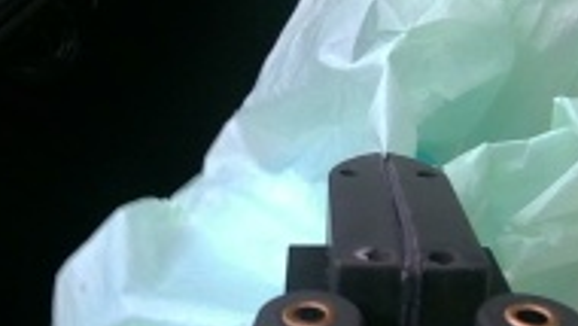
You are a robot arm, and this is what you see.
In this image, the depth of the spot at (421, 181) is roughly 11 cm.
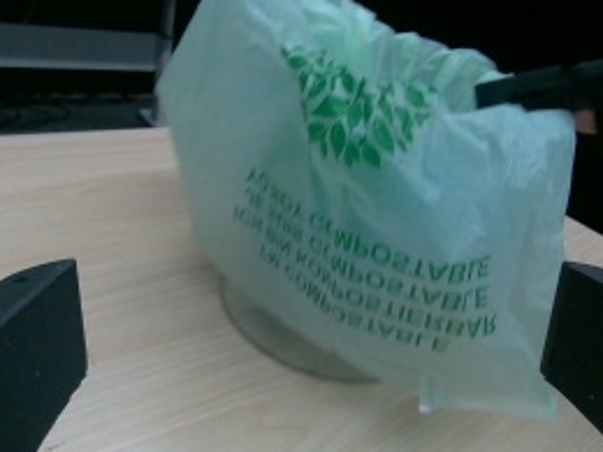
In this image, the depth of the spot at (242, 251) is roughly 27 cm.
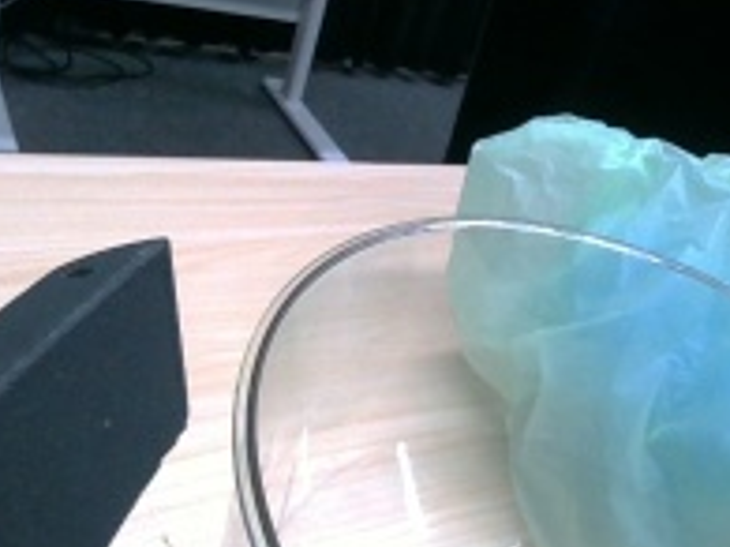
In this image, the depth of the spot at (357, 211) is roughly 53 cm.
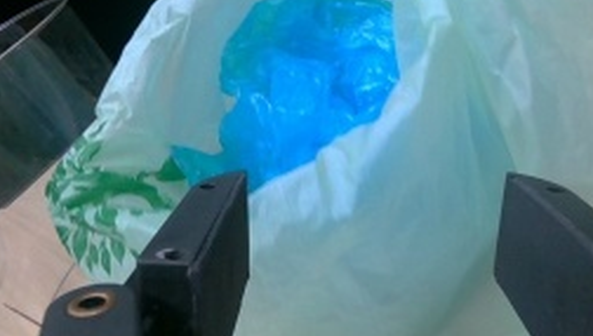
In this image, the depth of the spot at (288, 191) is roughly 13 cm.
